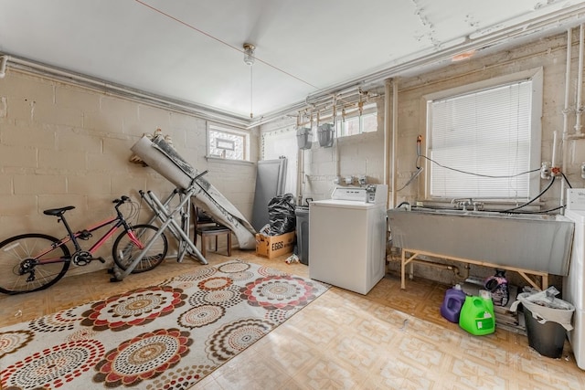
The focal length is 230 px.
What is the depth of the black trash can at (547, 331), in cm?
162.2
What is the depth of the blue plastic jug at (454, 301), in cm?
208.4
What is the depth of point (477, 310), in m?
1.89
